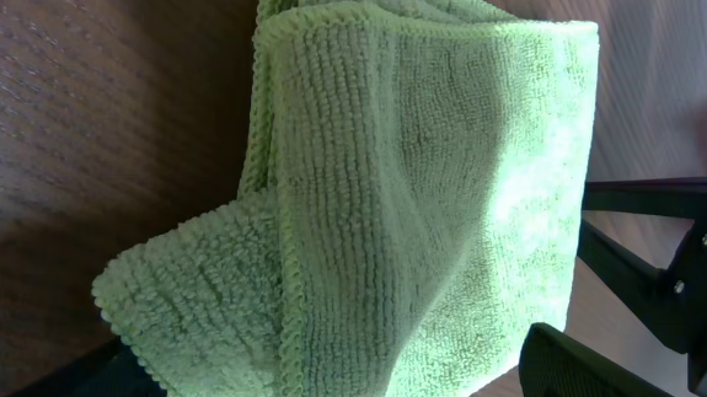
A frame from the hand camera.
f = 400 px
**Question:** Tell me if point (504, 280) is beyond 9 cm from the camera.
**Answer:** yep

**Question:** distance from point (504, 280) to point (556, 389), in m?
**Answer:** I'd say 0.063 m.

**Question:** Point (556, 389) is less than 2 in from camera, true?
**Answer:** nope

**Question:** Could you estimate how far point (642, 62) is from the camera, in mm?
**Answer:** The camera is 254 mm from point (642, 62).

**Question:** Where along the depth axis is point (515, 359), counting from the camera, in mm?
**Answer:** Looks like 147 mm.

